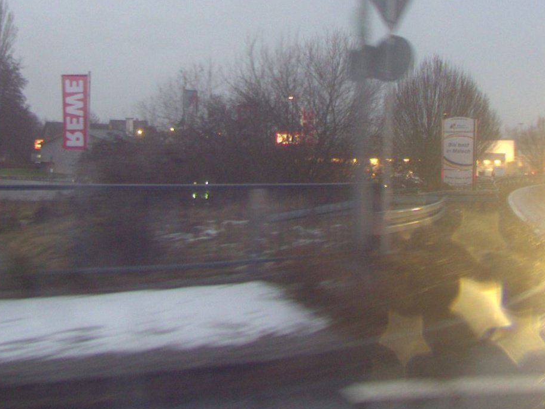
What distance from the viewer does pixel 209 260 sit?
10.6m

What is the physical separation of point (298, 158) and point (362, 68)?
14.3 meters

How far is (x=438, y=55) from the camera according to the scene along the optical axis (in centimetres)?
3472

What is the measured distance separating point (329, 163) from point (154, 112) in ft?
21.6

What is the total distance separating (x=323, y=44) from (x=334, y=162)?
9487 mm

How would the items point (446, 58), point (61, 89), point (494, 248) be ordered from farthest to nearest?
1. point (446, 58)
2. point (61, 89)
3. point (494, 248)

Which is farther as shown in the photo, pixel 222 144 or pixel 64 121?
pixel 64 121

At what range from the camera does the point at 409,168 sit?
23915 millimetres

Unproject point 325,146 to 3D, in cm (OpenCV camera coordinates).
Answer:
(197, -217, 2322)

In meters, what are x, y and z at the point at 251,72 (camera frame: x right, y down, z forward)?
(-0.76, -4.51, 21.02)

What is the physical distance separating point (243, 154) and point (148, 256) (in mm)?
11849

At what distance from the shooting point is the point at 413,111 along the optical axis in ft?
110

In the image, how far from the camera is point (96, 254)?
373 inches

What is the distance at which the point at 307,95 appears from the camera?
76.8 feet

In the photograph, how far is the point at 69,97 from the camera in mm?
30721

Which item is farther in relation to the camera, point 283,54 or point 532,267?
point 283,54

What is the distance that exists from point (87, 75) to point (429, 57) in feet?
63.5

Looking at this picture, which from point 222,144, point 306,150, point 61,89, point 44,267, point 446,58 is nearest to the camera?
point 44,267

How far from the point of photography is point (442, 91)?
34.1 metres

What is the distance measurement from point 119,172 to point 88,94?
23.4 m

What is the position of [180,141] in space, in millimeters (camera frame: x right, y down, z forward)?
(-3575, -2369, 22738)

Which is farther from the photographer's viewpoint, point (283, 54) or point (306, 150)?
point (283, 54)

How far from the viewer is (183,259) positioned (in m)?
10.9
